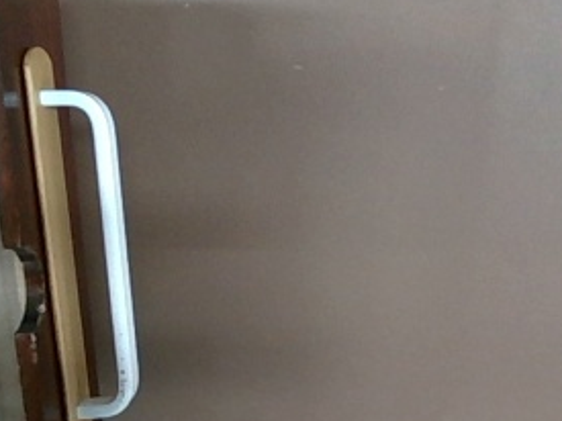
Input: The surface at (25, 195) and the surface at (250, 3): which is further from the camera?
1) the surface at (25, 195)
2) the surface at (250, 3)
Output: 2
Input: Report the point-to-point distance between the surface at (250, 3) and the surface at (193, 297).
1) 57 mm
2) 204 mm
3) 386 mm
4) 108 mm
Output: 2
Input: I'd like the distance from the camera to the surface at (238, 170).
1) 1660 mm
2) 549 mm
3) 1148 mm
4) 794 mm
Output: 2
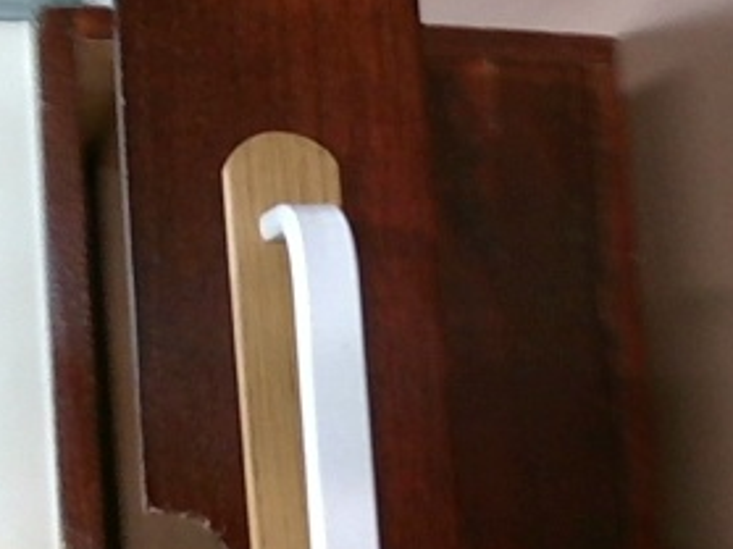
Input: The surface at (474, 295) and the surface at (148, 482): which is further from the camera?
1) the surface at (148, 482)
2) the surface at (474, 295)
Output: 2
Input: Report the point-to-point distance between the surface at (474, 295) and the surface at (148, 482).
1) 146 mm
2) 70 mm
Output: 1
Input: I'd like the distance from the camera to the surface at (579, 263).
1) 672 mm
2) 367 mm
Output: 2
